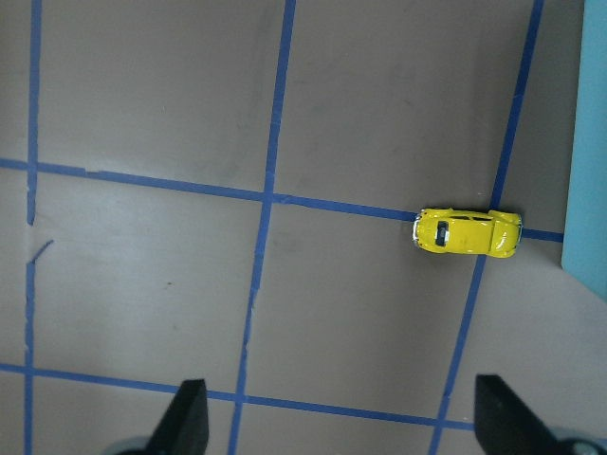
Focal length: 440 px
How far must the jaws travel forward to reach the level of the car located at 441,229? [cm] 28.5 cm more.
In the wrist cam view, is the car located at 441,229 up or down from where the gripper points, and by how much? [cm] Jog 2.4 cm up.
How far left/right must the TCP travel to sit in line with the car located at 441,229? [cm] From here, 12.3 cm to the right.
